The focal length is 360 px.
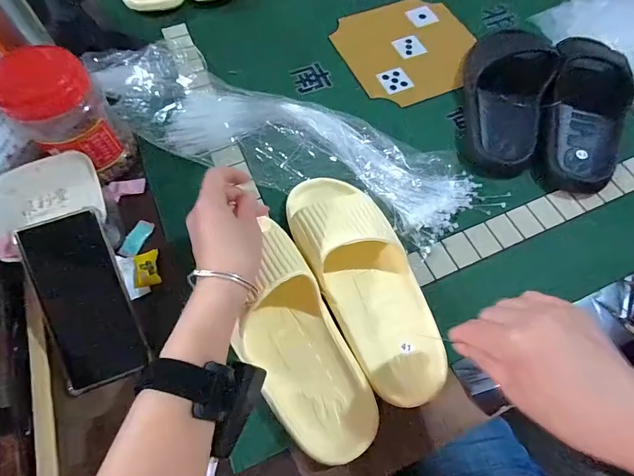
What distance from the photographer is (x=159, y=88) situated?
1.592 feet

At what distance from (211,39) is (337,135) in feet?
0.940

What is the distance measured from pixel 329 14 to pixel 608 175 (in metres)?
0.478

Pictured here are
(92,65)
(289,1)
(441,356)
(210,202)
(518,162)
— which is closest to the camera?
(210,202)

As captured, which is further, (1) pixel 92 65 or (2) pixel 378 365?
(1) pixel 92 65

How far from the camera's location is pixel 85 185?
0.390 meters

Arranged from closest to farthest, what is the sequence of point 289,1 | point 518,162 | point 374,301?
point 374,301, point 518,162, point 289,1

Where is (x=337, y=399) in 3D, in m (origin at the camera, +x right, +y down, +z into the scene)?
(0.019, 0.150, 0.335)

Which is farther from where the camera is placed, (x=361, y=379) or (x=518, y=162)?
(x=518, y=162)

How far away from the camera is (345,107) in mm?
520

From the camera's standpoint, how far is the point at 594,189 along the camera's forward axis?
442 millimetres

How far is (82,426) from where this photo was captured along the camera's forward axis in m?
0.356

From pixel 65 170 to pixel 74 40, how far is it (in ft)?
0.811

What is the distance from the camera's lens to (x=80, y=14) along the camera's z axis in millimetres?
558

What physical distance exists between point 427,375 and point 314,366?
0.351 feet

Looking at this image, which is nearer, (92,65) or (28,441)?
(28,441)

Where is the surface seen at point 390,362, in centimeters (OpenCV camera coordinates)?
(7.1, 12.1, 34.8)

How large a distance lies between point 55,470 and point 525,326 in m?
0.415

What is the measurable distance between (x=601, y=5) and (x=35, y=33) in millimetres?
789

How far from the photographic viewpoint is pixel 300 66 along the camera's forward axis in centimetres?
55.5

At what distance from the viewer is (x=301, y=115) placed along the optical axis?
19.04 inches

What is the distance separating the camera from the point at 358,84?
0.534 m

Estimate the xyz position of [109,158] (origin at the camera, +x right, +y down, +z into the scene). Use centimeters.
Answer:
(-24.4, -9.3, 43.1)
